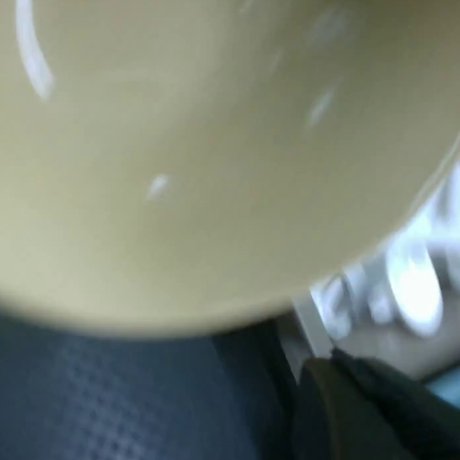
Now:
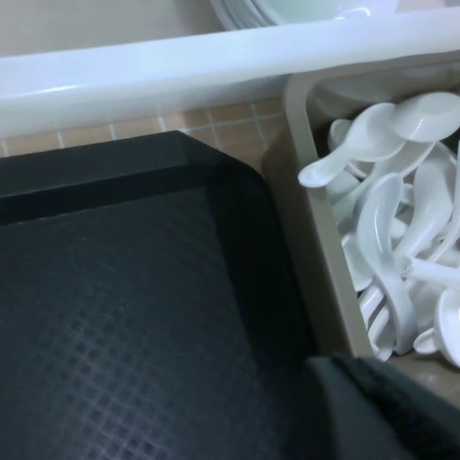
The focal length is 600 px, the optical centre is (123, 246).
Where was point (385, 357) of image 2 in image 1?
[346, 324]
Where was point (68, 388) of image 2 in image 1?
[27, 390]
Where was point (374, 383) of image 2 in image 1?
on the gripper
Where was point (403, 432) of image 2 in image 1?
on the gripper
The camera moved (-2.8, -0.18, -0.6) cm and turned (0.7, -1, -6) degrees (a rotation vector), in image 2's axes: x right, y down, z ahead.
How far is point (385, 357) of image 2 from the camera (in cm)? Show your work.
Same point in image 1: (346, 324)
Lens distortion: small
Without the rotation = (346, 324) rotated by (-0.7, 1, 6) degrees = (349, 356)
Shift in x = 349 - 385 = -36 px
Pixels from centre = 349 - 123 = 226 px
Depth = (focal length × move right - pixels from centre × move ahead) / shift = (600 × (-2.8) - 226 × (-0.6)) / (-36) = (-1680 - (-135.6)) / (-36) = -1544.4 / (-36) = 42.9 cm
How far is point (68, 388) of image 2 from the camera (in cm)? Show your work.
Same point in image 1: (27, 390)
Lens distortion: small
Without the rotation = (27, 390) rotated by (-0.7, 1, 6) degrees = (23, 387)
Shift in x = 23 - 68 = -45 px
Pixels from centre = 23 - 123 = -100 px
Depth = (focal length × move right - pixels from centre × move ahead) / shift = (600 × (-2.8) - (-100) × (-0.6)) / (-45) = (-1680 - 60) / (-45) = -1740 / (-45) = 38.7 cm
